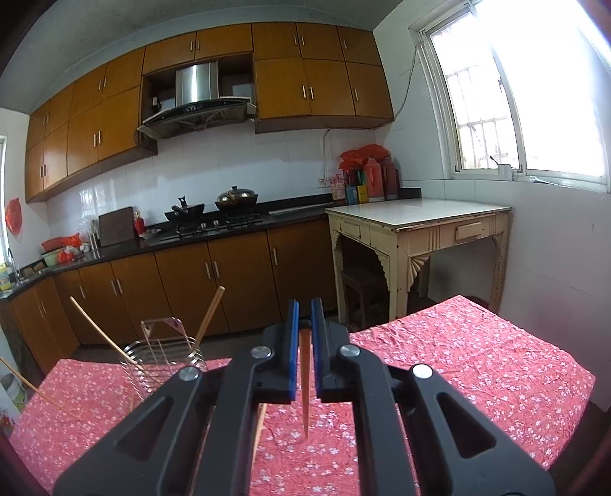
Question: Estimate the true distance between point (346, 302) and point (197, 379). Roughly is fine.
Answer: ~1.4 metres

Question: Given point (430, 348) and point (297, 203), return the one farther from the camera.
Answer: point (297, 203)

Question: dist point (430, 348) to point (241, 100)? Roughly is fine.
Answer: ~1.6 metres

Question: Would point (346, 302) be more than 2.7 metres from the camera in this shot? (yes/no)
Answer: no

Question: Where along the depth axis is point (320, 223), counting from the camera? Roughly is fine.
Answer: ~1.5 metres

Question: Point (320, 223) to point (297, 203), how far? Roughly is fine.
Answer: ~0.5 metres

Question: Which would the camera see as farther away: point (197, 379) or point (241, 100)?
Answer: point (241, 100)

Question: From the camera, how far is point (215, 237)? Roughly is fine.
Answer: ~1.3 metres

